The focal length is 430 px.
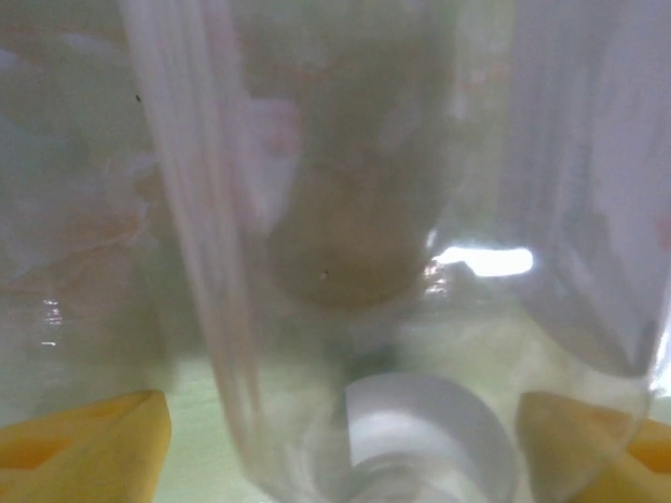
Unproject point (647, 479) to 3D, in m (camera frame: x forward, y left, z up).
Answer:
(0.063, -0.047, -0.034)

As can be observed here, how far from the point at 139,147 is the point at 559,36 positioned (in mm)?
96

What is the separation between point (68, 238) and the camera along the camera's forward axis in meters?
0.085

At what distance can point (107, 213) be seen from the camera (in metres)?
0.085

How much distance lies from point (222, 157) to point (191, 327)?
0.040 meters

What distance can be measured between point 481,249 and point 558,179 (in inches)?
1.07

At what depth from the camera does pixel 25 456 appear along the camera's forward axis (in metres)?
0.064

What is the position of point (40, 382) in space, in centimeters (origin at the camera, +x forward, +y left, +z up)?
(9.3, 6.5, -2.9)

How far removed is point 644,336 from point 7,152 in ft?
0.605

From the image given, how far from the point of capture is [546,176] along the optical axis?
109 mm

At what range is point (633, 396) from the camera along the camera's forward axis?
0.149 meters

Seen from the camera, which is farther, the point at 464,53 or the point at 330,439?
the point at 330,439

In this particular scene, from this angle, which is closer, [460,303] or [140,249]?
[140,249]

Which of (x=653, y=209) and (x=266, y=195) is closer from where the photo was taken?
(x=266, y=195)

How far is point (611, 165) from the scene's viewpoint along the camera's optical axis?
114mm

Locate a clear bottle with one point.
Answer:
(347, 266)

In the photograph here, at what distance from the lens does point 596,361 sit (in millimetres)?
141

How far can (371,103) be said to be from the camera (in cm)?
9.1
